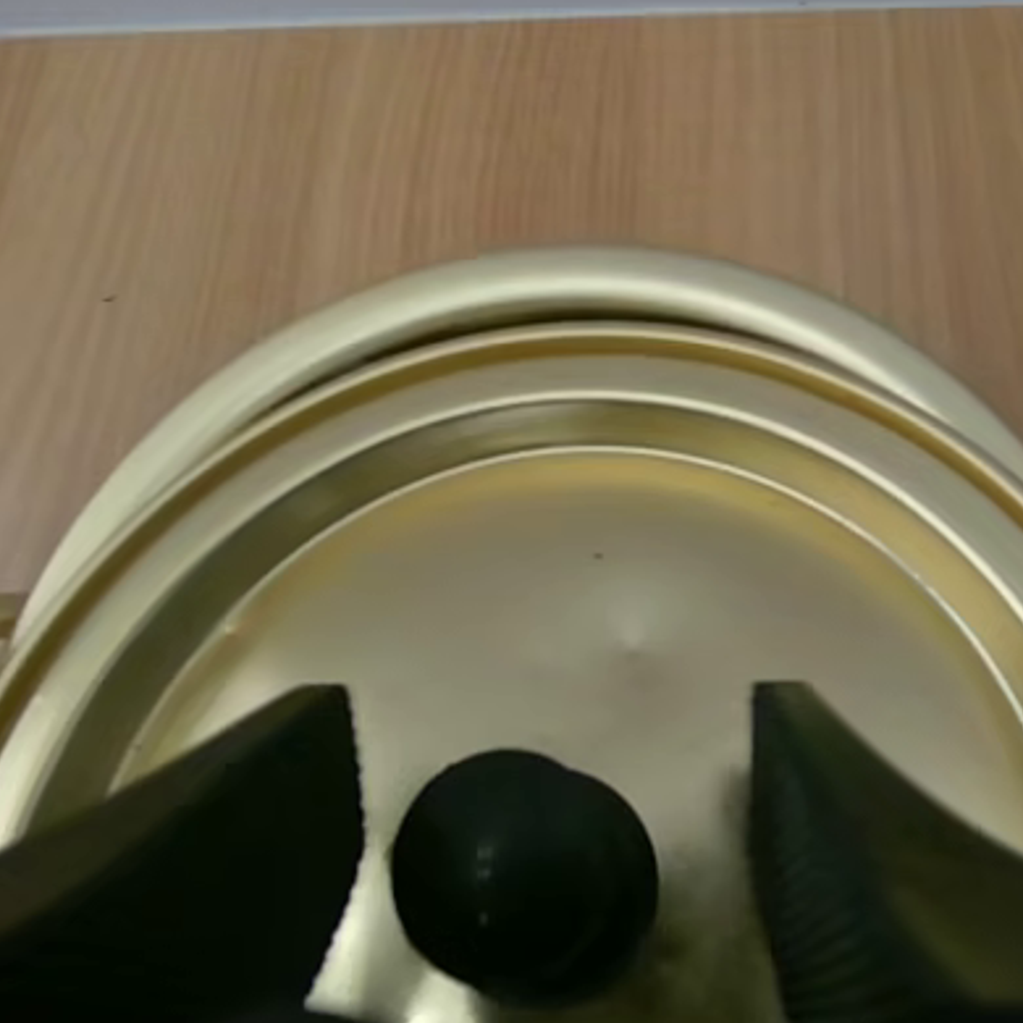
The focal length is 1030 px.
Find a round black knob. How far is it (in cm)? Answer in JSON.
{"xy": [520, 872], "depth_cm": 9.7}
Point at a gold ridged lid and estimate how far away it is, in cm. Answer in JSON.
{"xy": [622, 533], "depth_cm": 13.7}
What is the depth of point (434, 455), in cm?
14.0
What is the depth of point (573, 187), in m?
0.25
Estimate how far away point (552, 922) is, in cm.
9.7
